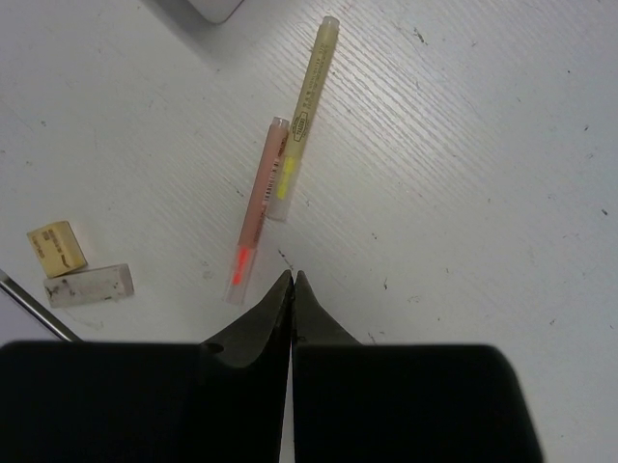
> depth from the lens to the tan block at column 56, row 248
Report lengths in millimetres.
240 millimetres
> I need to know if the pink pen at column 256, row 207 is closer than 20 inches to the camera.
yes
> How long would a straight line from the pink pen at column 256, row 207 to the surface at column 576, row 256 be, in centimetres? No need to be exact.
20 centimetres
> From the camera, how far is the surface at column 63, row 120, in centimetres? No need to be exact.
24 centimetres
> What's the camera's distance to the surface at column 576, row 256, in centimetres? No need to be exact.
23 centimetres
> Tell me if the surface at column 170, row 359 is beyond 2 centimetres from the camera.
yes
